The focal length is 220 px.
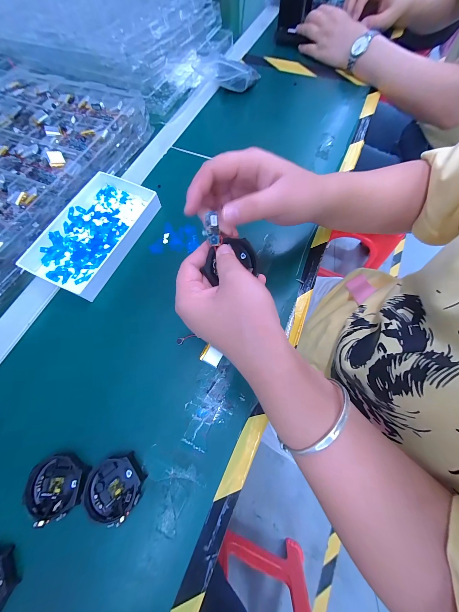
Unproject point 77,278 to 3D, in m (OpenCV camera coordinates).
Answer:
(-0.200, -0.037, 0.286)

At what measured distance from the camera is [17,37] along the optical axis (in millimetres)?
416

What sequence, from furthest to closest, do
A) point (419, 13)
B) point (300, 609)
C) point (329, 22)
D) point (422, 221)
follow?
point (300, 609), point (419, 13), point (329, 22), point (422, 221)

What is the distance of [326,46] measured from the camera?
1.417ft

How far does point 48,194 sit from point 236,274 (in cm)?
31.3

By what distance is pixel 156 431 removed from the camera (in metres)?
0.222

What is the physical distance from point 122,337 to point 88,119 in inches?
13.82

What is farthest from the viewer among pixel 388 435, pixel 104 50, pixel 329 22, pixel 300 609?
pixel 300 609

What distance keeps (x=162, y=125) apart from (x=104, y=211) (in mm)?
213

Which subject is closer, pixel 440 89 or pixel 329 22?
pixel 440 89

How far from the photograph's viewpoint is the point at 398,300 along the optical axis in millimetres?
260

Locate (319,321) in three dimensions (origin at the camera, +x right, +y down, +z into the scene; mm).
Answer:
(156, 26, 374)

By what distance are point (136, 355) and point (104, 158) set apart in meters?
0.311

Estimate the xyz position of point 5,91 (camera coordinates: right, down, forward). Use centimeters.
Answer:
(-40.2, -38.5, 38.9)

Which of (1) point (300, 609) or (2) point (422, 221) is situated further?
(1) point (300, 609)

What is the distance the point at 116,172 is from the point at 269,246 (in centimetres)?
28.4

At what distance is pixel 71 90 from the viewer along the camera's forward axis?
1.260 ft

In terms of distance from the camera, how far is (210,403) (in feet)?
0.757

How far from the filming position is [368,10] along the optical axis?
41.8 cm

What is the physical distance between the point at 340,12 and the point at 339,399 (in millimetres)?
701

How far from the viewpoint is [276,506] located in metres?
0.838

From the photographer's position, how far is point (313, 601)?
0.693 meters
